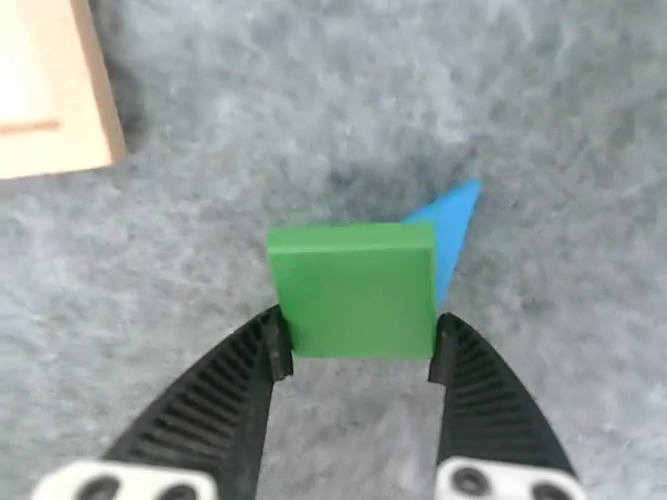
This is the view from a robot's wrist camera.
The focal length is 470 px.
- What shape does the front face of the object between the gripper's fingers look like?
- It looks roughly square.
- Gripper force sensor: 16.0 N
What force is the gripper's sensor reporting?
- The gripper force sensor reports 16.0 N.
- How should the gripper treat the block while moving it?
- Hold it firmly and keep it level.
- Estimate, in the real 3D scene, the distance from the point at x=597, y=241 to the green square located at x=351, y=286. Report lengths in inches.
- 3.2 inches
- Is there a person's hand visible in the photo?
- No, there is no person's hand in view.
